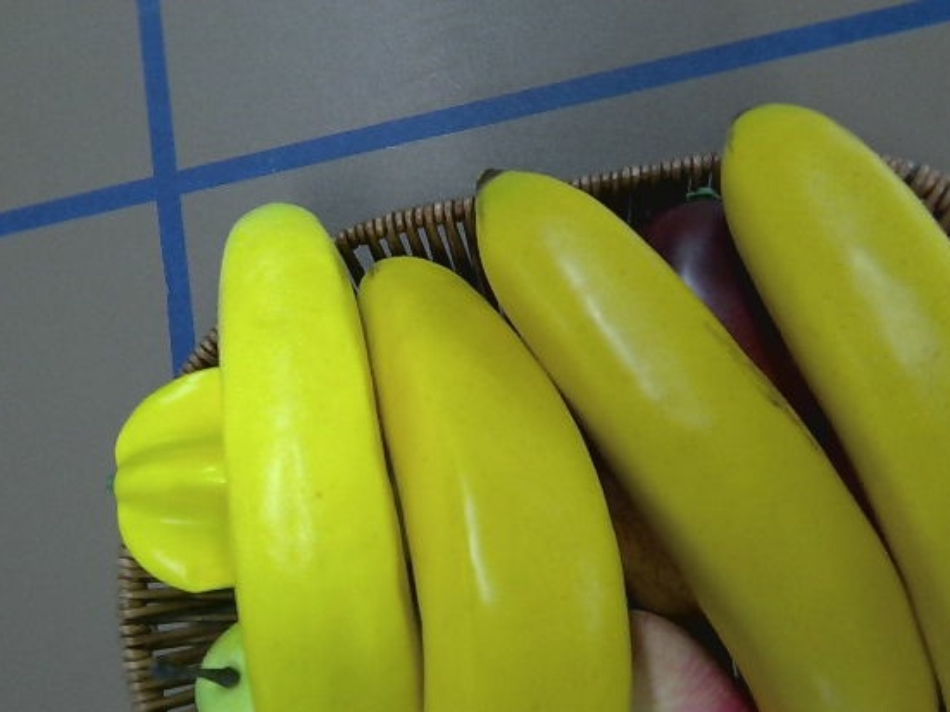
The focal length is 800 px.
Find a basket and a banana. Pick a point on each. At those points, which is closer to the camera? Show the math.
Basket: pixel (168, 624), depth ≈ 25.2 cm
Banana: pixel (512, 550), depth ≈ 14.2 cm
Comparison: 14.2 < 25.2
Answer: banana
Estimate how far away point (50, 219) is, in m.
0.323
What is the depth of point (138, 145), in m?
0.321
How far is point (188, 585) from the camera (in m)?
0.220
